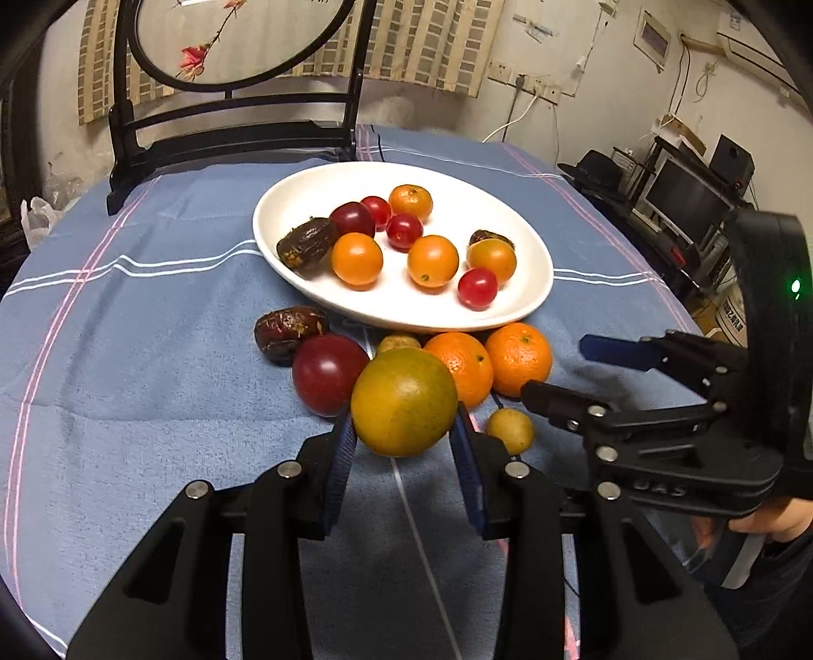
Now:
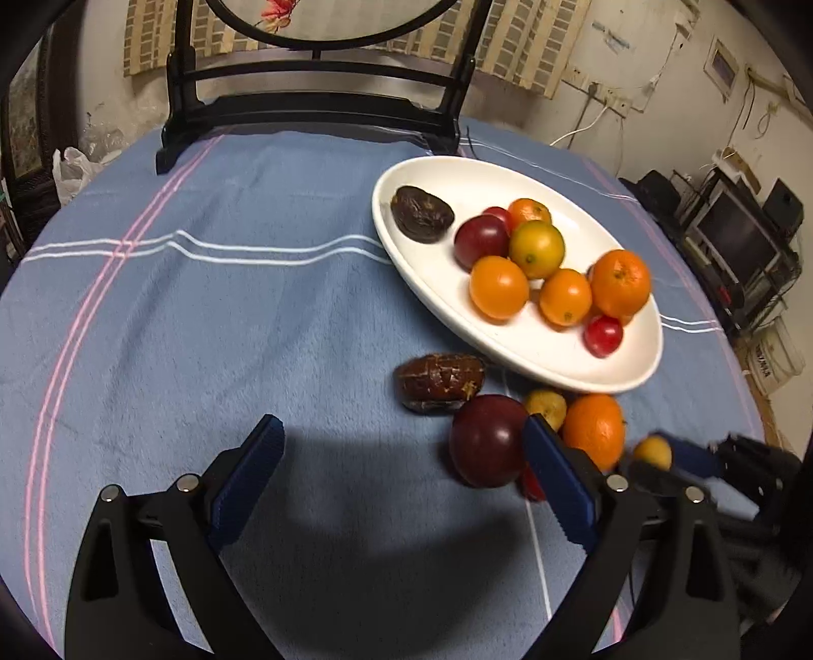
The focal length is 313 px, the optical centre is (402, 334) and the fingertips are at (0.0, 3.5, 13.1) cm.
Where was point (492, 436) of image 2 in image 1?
[320, 366]
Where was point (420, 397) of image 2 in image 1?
[266, 342]
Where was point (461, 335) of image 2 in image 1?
[319, 301]
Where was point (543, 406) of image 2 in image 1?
[393, 343]
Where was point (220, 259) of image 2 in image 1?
[151, 273]
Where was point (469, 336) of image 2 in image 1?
[324, 301]
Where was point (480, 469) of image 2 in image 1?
[314, 396]
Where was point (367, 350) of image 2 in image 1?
[246, 322]
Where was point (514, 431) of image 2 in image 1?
[343, 363]
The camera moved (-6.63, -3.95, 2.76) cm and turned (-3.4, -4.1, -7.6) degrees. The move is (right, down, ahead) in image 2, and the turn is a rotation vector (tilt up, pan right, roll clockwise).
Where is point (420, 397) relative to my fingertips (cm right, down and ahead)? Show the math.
Same point in image 1: (266, 342)
Lens distortion: too large to triangulate
Depth by eye ≈ 13.0 cm
Right of the camera = (x - centre x) * depth / focal length = (420 - 402) * 13.0 / 313 = 0.7 cm
Down from the camera = (y - centre y) * depth / focal length = (397 - 334) * 13.0 / 313 = 2.6 cm
Offset = (right, down, depth) - fingertips = (0.7, 2.6, 13.0) - (0.0, 3.5, 13.1) = (0.7, -0.9, -0.1) cm
Is that point where the fingertips would close? yes
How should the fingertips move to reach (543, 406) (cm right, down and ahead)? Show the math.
Same point in image 1: (393, 343)
Lens distortion: too large to triangulate
Depth by eye ≈ 14.2 cm
Right of the camera ≈ 7.1 cm
Down from the camera ≈ 3.6 cm
Offset = (right, down, depth) - fingertips = (7.1, 3.6, 14.2) - (0.0, 3.5, 13.1) = (7.1, 0.1, 1.1) cm
Is that point where the fingertips would close? no
